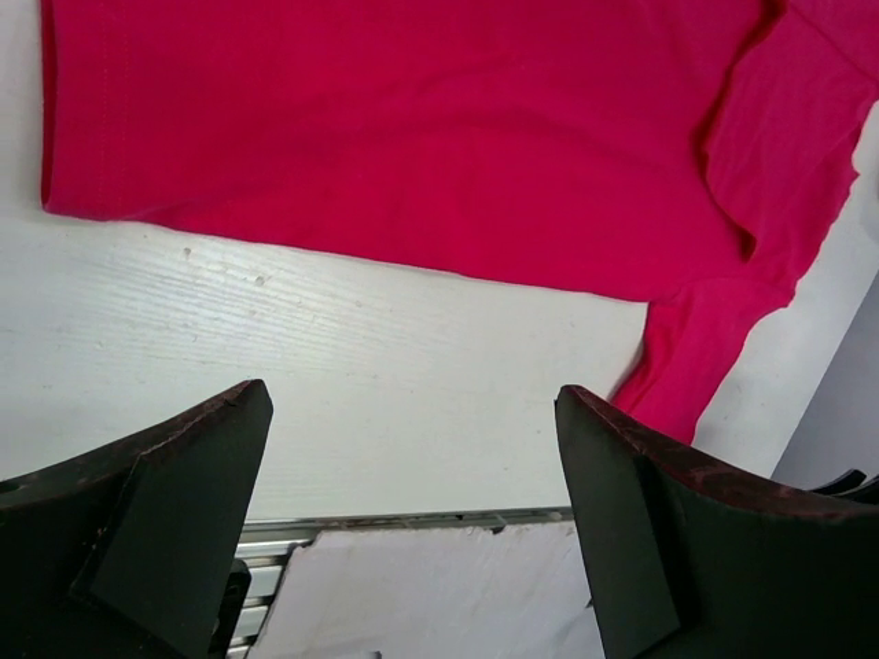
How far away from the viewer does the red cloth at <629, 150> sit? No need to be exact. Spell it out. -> Thirty-five centimetres
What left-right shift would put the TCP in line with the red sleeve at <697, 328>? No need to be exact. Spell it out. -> Twenty-four centimetres right
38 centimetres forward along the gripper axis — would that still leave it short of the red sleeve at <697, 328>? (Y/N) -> N
